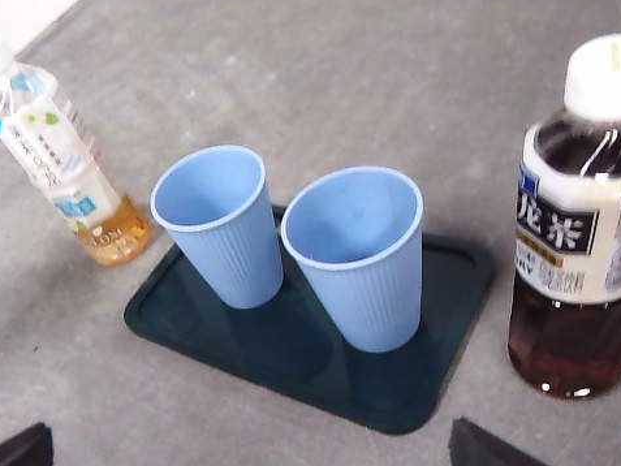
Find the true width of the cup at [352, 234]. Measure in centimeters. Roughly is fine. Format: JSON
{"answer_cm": 7}
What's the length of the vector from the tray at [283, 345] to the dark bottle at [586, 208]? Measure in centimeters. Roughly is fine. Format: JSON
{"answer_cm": 24}
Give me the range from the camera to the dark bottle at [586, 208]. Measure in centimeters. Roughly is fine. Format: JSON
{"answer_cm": 23}
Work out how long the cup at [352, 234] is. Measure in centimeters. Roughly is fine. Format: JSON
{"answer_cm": 12}
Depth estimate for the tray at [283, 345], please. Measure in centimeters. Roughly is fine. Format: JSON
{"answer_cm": 43}
